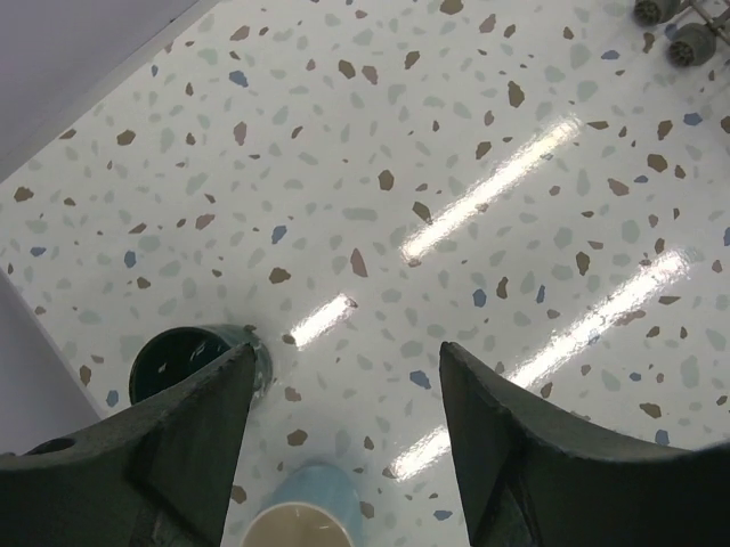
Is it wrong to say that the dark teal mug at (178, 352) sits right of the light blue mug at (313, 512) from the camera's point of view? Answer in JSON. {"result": "yes"}
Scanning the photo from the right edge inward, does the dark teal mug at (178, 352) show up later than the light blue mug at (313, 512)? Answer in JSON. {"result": "yes"}
